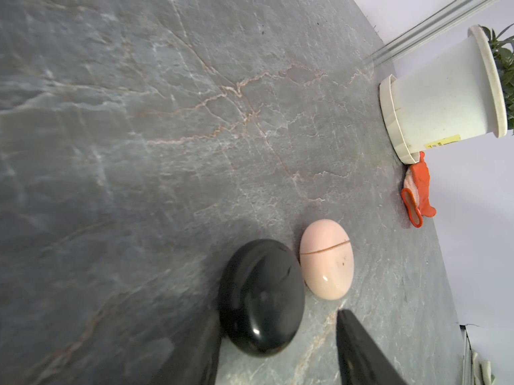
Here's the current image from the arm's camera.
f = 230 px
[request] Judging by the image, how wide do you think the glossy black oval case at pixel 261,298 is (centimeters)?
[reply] My estimate is 4.3 cm.
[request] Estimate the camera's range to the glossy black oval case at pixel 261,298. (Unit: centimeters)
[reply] I'd estimate 9.5 cm.
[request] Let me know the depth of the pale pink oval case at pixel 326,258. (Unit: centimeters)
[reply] The pale pink oval case at pixel 326,258 sits about 14.1 cm away.
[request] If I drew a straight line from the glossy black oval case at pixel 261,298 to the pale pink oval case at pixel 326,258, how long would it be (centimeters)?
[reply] About 6.0 cm.
